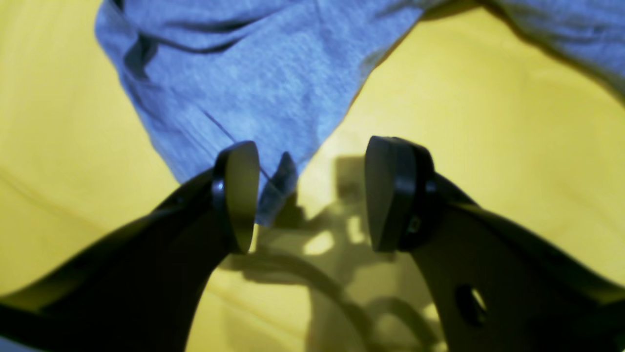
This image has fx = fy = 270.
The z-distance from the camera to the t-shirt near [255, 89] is 17 cm.
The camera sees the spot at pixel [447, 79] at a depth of 17 cm.
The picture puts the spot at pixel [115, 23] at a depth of 16 cm.
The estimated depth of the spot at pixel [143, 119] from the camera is 16 cm.
